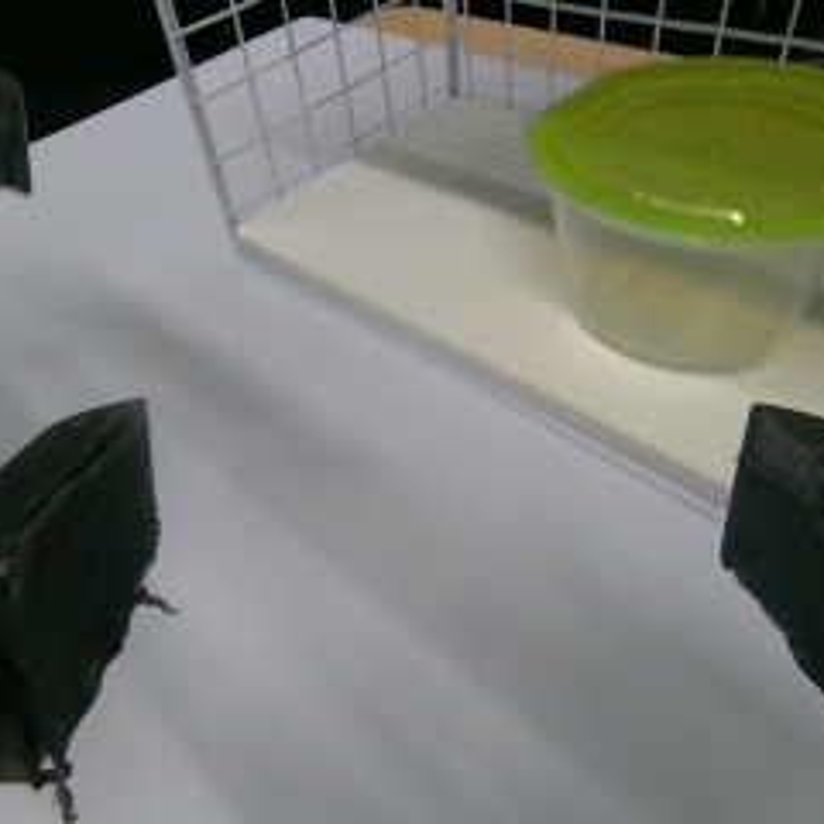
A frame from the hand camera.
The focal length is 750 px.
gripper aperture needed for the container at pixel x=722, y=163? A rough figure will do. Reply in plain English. The width across the container at pixel x=722, y=163 works out to 10 centimetres.
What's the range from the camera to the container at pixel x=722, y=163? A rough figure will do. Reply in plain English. The container at pixel x=722, y=163 is at a depth of 22 centimetres.
